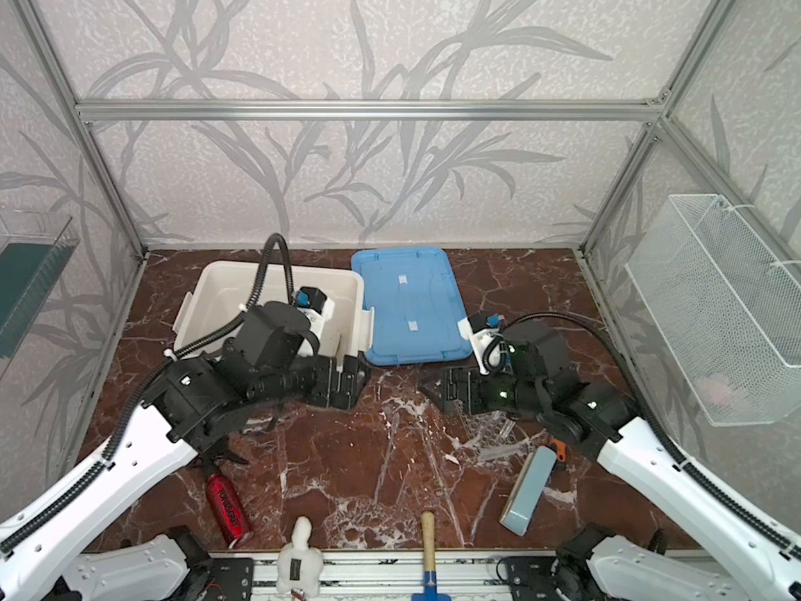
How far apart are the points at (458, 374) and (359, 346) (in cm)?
22.0
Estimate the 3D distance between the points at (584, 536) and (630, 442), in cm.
26.5
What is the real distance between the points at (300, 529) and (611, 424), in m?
0.505
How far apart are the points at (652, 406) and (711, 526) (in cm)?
64.6
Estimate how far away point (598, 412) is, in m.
0.532
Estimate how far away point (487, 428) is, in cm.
91.7
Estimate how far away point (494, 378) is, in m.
0.679
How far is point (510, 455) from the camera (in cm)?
89.1
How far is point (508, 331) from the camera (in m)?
0.619
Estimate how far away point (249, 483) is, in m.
0.858
